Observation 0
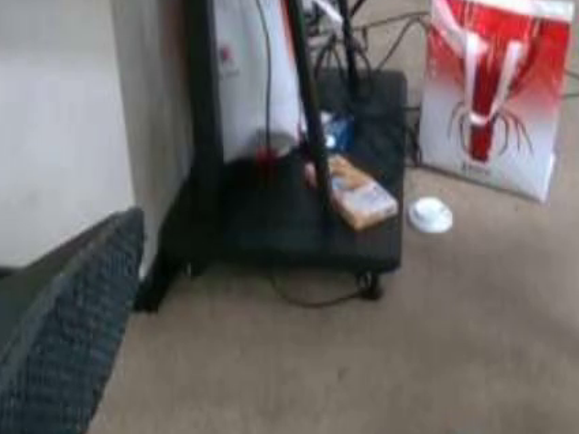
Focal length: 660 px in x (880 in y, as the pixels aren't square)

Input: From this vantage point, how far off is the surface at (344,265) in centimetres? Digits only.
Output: 109.6
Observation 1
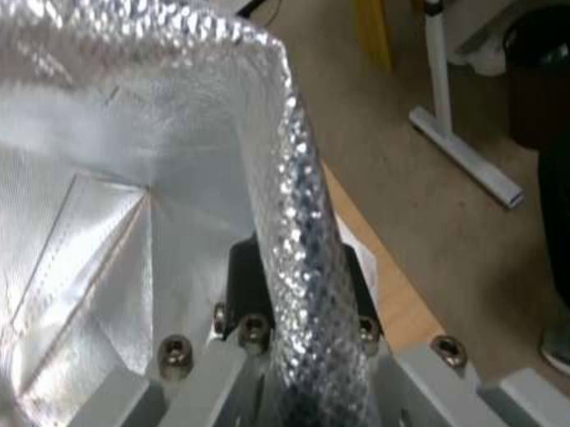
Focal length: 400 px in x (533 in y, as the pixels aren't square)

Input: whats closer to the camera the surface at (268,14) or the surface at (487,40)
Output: surface at (487,40)
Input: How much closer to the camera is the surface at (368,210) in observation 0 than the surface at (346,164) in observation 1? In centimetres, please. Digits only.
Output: 50.8
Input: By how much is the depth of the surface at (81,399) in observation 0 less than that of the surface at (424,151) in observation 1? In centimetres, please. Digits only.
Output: 143.5
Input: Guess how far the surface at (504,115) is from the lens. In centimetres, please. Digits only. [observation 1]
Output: 146.8
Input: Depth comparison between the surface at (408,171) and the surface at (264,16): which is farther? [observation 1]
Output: surface at (264,16)
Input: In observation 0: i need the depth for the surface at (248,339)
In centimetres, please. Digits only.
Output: 106.8
